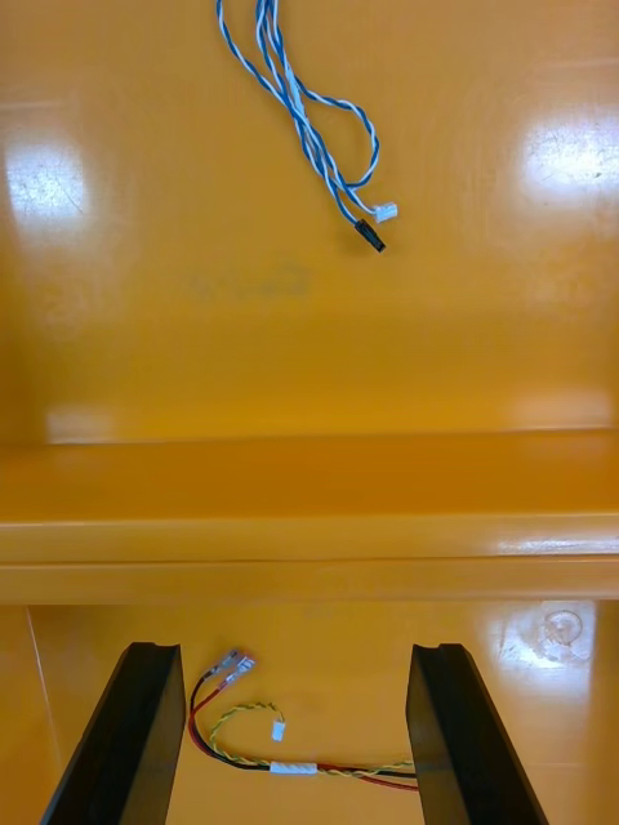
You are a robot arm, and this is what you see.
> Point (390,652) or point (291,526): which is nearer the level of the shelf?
point (390,652)
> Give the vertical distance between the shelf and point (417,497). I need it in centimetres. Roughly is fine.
5 cm
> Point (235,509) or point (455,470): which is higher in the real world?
point (235,509)
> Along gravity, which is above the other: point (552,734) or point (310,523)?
point (310,523)
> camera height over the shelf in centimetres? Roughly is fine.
21 cm
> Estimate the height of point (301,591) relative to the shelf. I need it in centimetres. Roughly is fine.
6 cm
